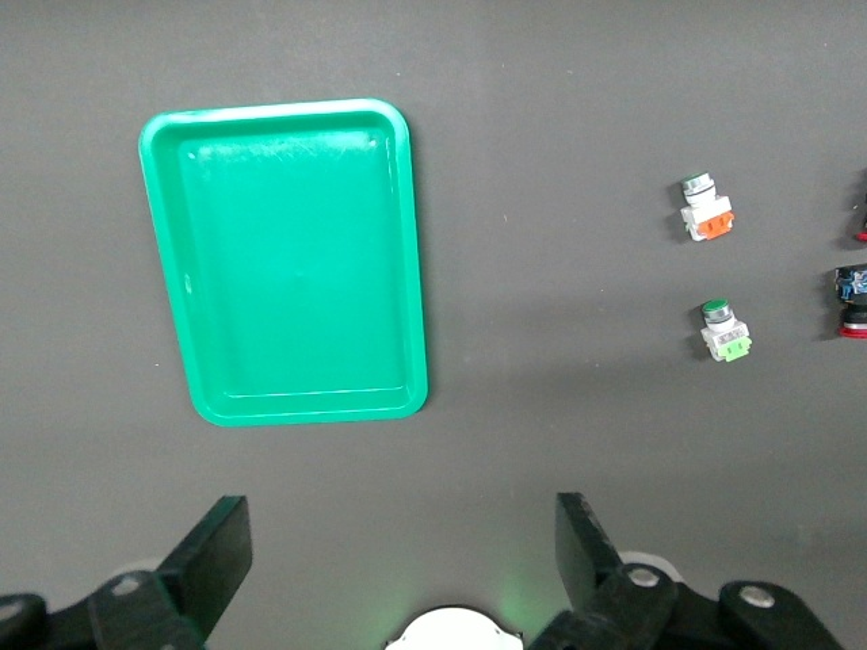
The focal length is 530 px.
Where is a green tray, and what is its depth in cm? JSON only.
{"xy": [285, 206], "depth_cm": 54.6}
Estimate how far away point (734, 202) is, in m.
0.542
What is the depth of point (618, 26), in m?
0.496
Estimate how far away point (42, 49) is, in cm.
50.7
